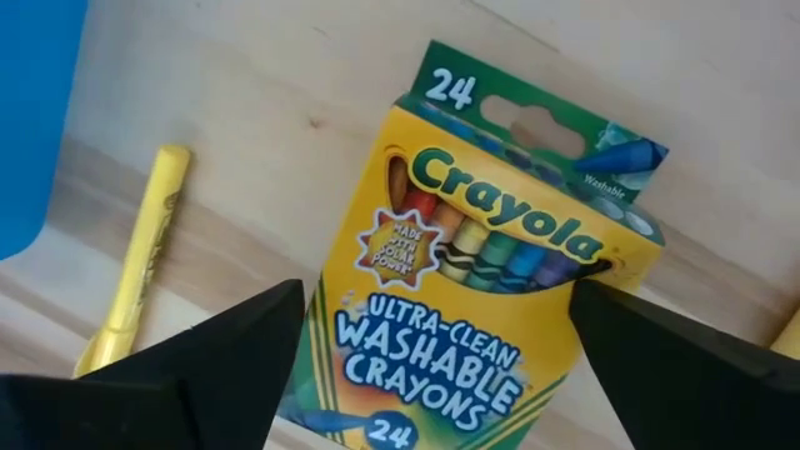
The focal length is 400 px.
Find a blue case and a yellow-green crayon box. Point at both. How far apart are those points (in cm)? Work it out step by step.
Blue case: at (40, 23), depth ≈ 10.8 cm
Yellow-green crayon box: at (438, 354), depth ≈ 10.8 cm
Gap in the image plane ≈ 14.0 cm
Depth gap = 10.8 - 10.8 = 0.0 cm
Total distance = √(gap in the image plane² + depth gap²) = √(14.0² + 0.0²) = 14.0 cm
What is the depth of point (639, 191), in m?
0.117
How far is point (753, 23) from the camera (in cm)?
9.9
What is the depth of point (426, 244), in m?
0.102
